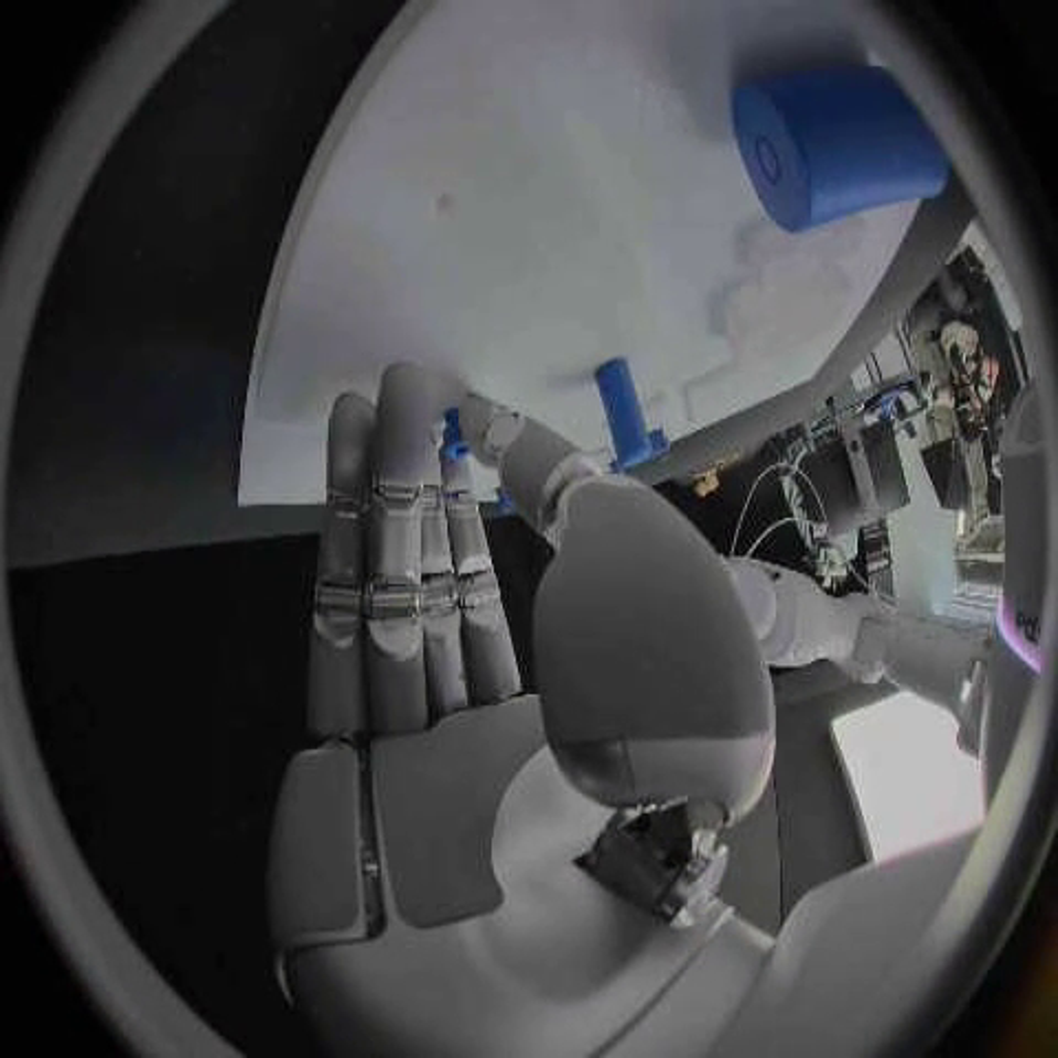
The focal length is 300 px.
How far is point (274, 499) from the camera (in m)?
0.152
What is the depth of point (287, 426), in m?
0.093
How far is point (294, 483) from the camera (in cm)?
14.2
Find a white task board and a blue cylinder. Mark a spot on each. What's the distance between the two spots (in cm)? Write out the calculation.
White task board: at (516, 199), depth ≈ 5.1 cm
Blue cylinder: at (616, 384), depth ≈ 12.1 cm
Gap across the image ≈ 4.4 cm
Depth gap = 12.1 - 5.1 = 7.0 cm
Total distance = √(gap across the image² + depth gap²) = √(4.4² + 7.0²) = 8.3 cm
